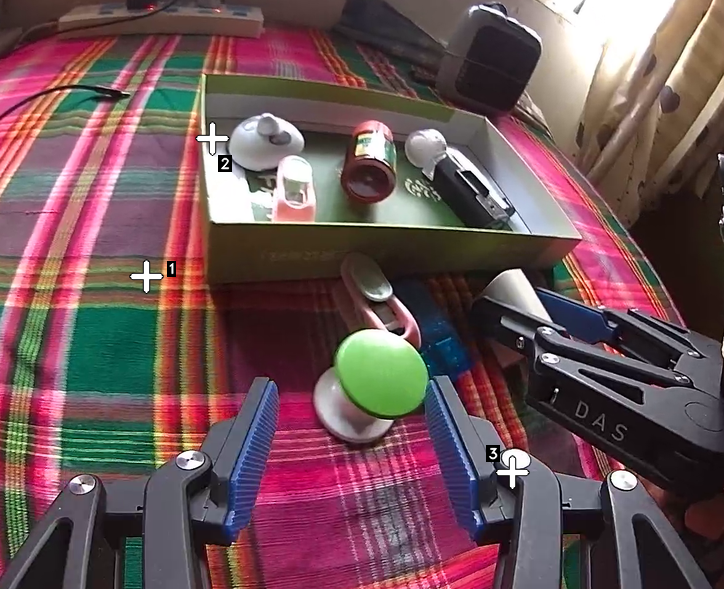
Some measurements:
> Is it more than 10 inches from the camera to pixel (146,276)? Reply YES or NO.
NO.
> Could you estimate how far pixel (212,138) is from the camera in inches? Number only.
8.3
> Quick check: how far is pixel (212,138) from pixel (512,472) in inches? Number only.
9.1
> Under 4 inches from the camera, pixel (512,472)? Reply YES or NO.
YES.
